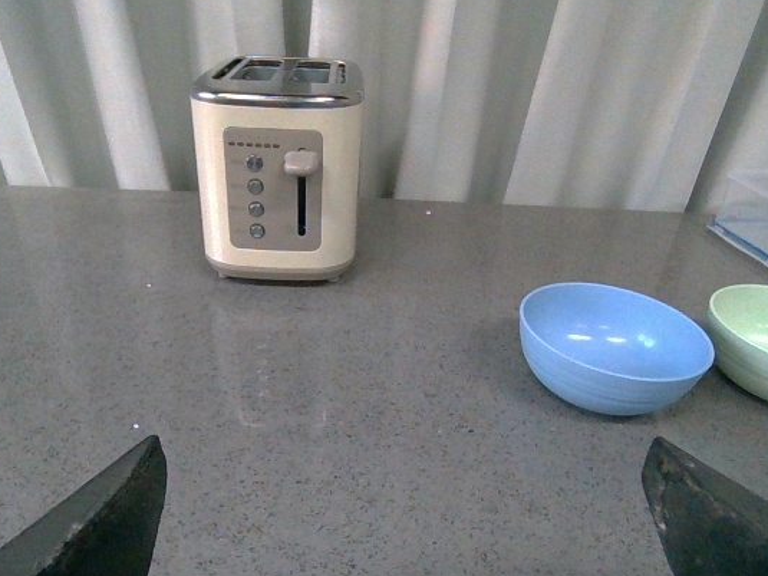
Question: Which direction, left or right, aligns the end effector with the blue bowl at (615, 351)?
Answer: Easy: right.

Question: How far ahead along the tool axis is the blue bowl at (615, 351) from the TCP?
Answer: 31.2 cm along the approach axis.

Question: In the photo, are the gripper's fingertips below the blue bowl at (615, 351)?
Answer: Yes.

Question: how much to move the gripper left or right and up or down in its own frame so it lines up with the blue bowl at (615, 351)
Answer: It's 20.7 cm to the right and 16.8 cm down.

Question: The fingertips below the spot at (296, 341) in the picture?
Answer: Yes.

